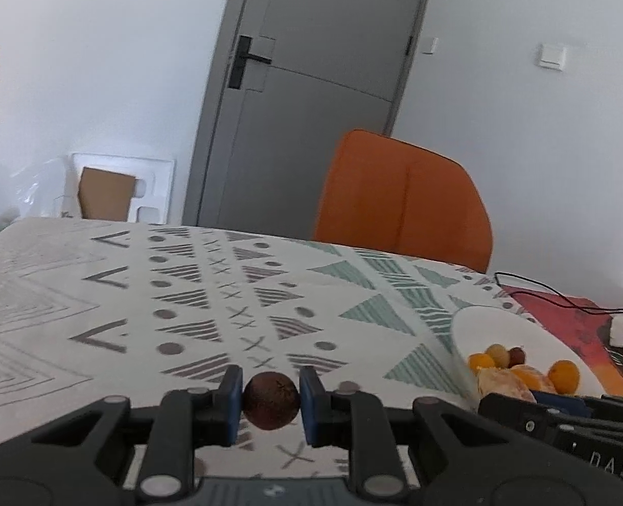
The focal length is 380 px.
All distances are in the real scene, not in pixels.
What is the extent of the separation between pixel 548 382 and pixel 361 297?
0.217 metres

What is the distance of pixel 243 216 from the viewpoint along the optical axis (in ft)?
5.554

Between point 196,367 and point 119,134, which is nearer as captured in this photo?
point 196,367

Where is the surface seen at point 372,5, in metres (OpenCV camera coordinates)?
(0.303, -1.125, 1.446)

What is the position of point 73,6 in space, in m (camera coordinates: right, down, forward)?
(-0.901, -1.021, 1.050)

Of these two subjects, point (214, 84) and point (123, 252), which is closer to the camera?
point (123, 252)

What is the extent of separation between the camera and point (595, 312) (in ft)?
2.193

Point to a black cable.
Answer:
(591,311)

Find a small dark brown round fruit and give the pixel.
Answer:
[270,400]

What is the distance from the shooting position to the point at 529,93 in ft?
3.287

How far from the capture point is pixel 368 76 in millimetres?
1594

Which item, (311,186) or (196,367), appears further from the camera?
(311,186)

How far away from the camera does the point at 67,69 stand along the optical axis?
1.163 metres

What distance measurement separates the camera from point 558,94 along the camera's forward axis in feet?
2.937

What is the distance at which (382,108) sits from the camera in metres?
1.687

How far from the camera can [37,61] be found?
1.092 m

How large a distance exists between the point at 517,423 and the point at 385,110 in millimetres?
1739

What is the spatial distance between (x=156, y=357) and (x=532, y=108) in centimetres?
123.3
